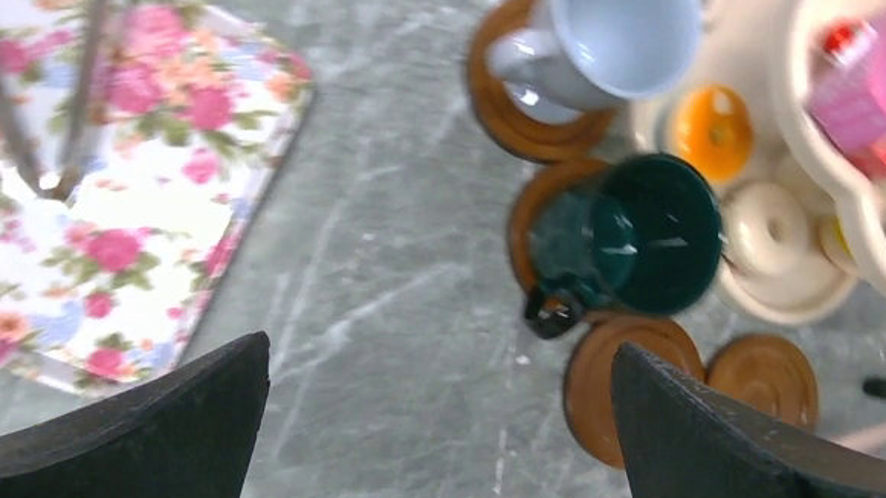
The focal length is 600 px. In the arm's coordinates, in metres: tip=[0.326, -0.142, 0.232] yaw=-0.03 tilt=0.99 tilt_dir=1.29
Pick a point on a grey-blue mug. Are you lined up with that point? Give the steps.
Grey-blue mug: pixel (617, 17)
Going straight down, the gripper lands at: (326, 331)
Gap right in the image ≈ 0.150 m
Gap up in the image ≈ 0.182 m
Image right, in the arm's axes = (cos(yaw), sin(yaw)) = (cos(-0.03), sin(-0.03)) = (1.000, -0.030)
Image up, in the arm's axes = (-sin(yaw), cos(yaw)) = (0.030, 1.000)
Move = gap right * image right + gap up * image up = 0.150 * (1.000, -0.030) + 0.182 * (0.030, 1.000) = (0.155, 0.177) m
Goal = tip + move = (0.326, -0.142) + (0.155, 0.177) = (0.481, 0.035) m
Distance to move = sqrt(0.155^2 + 0.177^2) = 0.235 m
Lined up (within 0.02 m)? 0.235 >= 0.02, so no
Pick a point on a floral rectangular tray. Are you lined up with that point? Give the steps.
Floral rectangular tray: pixel (130, 216)
Going straight down, the gripper lands at: (326, 331)
Gap right in the image ≈ -0.106 m
Gap up in the image ≈ 0.062 m
Image right, in the arm's axes = (cos(yaw), sin(yaw)) = (cos(-0.03), sin(-0.03)) = (1.000, -0.030)
Image up, in the arm's axes = (-sin(yaw), cos(yaw)) = (0.030, 1.000)
Move = gap right * image right + gap up * image up = -0.106 * (1.000, -0.030) + 0.062 * (0.030, 1.000) = (-0.104, 0.065) m
Goal = tip + move = (0.326, -0.142) + (-0.104, 0.065) = (0.222, -0.077) m
Distance to move = sqrt((-0.104)^2 + 0.065^2) = 0.123 m
Lined up (within 0.02 m)? 0.123 >= 0.02, so no
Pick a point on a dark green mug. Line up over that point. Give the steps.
Dark green mug: pixel (633, 234)
Going straight down, the gripper lands at: (326, 331)
Gap right in the image ≈ 0.192 m
Gap up in the image ≈ 0.065 m
Image right, in the arm's axes = (cos(yaw), sin(yaw)) = (cos(-0.03), sin(-0.03)) = (1.000, -0.030)
Image up, in the arm's axes = (-sin(yaw), cos(yaw)) = (0.030, 1.000)
Move = gap right * image right + gap up * image up = 0.192 * (1.000, -0.030) + 0.065 * (0.030, 1.000) = (0.194, 0.059) m
Goal = tip + move = (0.326, -0.142) + (0.194, 0.059) = (0.520, -0.083) m
Distance to move = sqrt(0.194^2 + 0.059^2) = 0.203 m
Lined up before the move (within 0.02 m)? 0.203 >= 0.02, so no
